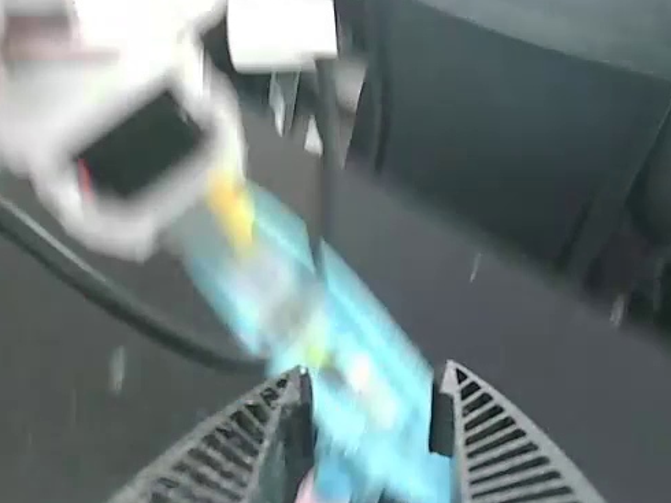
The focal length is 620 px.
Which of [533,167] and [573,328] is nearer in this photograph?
[573,328]

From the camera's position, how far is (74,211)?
5.84 inches

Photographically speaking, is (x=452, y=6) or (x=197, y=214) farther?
(x=452, y=6)

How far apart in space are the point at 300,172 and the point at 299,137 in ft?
0.30

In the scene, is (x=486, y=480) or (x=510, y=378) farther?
(x=510, y=378)

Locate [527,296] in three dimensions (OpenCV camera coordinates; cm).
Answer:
(16.2, 3.8, 51.8)

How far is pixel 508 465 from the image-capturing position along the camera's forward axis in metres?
0.10

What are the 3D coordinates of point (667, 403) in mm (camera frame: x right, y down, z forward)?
(236, 108, 431)

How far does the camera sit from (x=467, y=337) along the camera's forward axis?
455 mm

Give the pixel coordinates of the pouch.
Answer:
(341, 348)

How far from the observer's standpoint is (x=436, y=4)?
2.430 feet

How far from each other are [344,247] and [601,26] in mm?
404

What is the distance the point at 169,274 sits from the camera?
1.491 ft

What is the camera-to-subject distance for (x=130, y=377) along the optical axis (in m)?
0.36

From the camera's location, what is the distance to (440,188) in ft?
2.78

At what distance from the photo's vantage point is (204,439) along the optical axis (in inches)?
4.14

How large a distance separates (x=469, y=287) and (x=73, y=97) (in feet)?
1.37

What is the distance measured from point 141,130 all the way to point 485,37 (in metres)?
0.66
